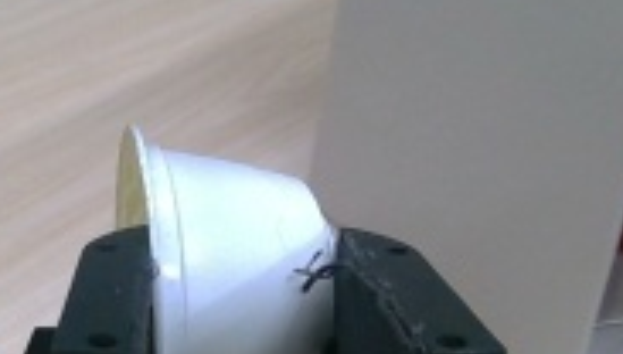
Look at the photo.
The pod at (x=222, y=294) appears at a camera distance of 4 in.
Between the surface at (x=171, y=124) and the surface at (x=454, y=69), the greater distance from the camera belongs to the surface at (x=171, y=124).
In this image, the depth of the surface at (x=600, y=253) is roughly 9 in.
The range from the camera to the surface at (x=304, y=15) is 16 in.
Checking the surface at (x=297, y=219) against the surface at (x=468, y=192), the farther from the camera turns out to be the surface at (x=468, y=192).
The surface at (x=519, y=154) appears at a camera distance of 9 in.
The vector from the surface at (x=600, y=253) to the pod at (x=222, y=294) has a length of 6 in.
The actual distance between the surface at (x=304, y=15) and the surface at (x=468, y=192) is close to 8 in.
